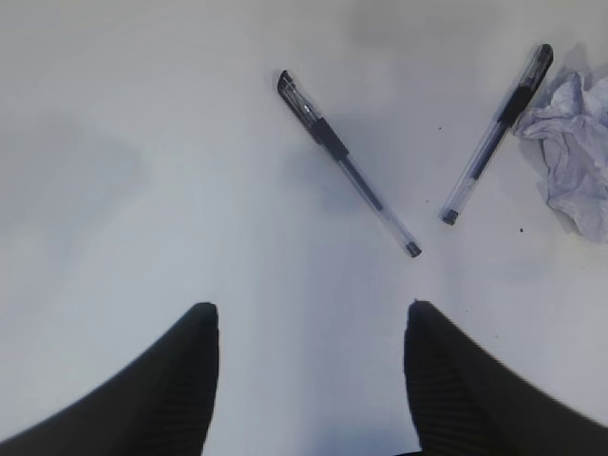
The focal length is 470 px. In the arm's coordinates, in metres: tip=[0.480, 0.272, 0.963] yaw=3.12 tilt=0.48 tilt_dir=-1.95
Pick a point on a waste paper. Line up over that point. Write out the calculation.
Waste paper: pixel (579, 153)
Where the gripper would land: (256, 282)
Gap right in the picture ≈ 0.206 m
Gap up in the picture ≈ 0.086 m
Picture right, in the arm's axes = (cos(yaw), sin(yaw)) = (cos(3.12), sin(3.12)) = (-1.000, 0.022)
Picture up, in the arm's axes = (-sin(yaw), cos(yaw)) = (-0.022, -1.000)
Move = gap right * picture right + gap up * picture up = 0.206 * (-1.000, 0.022) + 0.086 * (-0.022, -1.000) = (-0.208, -0.081) m
New position = tip + move = (0.480, 0.272) + (-0.208, -0.081) = (0.272, 0.191) m
Distance to move = sqrt((-0.208)^2 + (-0.081)^2) = 0.223 m
Lined up before the move (within 0.02 m)? 0.223 >= 0.02, so no
